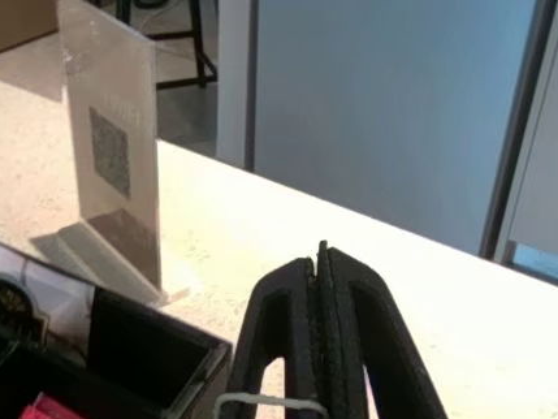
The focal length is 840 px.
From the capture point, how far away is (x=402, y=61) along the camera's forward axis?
1.61 m

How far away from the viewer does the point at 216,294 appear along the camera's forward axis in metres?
0.50

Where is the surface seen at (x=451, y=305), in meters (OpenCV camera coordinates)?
(0.102, 0.058, 0.500)

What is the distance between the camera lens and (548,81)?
60.20 inches

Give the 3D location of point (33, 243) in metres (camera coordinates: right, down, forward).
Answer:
(-0.160, 0.023, 0.537)

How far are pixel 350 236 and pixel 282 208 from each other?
5.2 cm

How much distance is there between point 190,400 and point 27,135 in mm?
404

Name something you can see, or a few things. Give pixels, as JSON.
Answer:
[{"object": "thin white string", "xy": [272, 401]}]

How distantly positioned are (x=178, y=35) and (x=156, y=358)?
2.21m

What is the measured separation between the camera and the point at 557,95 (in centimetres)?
152.4

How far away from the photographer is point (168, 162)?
0.63 meters

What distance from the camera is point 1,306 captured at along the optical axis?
0.38 m

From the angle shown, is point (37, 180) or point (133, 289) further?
point (37, 180)

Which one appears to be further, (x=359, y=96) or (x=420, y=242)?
(x=359, y=96)

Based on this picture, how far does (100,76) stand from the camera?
1.517ft

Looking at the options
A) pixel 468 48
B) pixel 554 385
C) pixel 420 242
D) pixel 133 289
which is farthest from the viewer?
pixel 468 48

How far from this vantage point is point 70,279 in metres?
0.35

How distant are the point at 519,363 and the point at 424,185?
123.8cm
